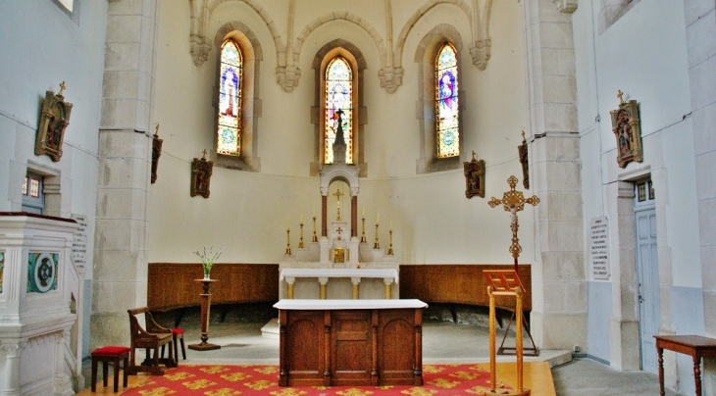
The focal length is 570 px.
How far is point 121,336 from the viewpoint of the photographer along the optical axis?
816 centimetres

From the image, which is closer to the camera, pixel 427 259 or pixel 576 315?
pixel 576 315

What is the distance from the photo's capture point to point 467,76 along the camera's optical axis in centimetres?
1257

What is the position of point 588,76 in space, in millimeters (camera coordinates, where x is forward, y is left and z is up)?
(8570, -3458, 1813)

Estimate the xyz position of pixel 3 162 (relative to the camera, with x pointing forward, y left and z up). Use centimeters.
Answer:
(604, 374, 38)

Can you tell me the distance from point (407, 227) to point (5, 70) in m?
8.78

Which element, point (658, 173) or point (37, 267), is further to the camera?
point (658, 173)

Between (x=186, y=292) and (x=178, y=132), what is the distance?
3037mm

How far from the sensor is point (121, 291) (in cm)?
827

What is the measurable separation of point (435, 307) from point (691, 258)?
22.9 feet

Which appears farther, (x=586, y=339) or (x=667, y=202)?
(x=586, y=339)

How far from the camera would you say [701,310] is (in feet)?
19.2

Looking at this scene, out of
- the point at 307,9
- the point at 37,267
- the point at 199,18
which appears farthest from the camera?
the point at 307,9

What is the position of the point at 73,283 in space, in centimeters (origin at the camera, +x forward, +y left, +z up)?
(591, 294, -89)

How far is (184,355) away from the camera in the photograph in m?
7.63

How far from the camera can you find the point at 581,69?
8.82m

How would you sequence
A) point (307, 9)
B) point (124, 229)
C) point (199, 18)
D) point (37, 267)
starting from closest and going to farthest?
1. point (37, 267)
2. point (124, 229)
3. point (199, 18)
4. point (307, 9)

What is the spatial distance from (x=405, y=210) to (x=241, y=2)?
5961 millimetres

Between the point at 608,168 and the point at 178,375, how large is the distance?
6.20 metres

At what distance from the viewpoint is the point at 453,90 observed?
42.9 ft

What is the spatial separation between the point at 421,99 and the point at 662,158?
23.9ft

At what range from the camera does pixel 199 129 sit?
11.8 m

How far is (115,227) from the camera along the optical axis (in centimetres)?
839
